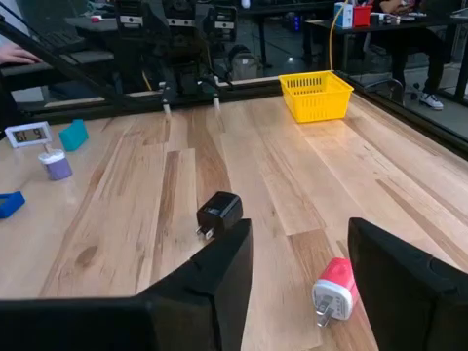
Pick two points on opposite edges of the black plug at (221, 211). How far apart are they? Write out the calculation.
True span ≈ 5.7 cm
Opposite edges: (197, 233), (238, 196)
Apparent span = sqrt((238 - 197)^2 + (233 - 196)^2) = 55 px
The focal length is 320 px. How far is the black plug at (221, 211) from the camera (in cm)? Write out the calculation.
Distance = focal length * true span / apparent span = 320 * 5.7 / 55 = 33.2 cm
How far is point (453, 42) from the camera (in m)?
3.662
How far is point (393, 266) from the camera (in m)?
0.074
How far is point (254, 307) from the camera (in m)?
0.251
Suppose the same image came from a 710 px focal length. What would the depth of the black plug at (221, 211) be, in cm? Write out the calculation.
Distance = focal length * true span / apparent span = 710 * 5.7 / 55 = 73.6 cm
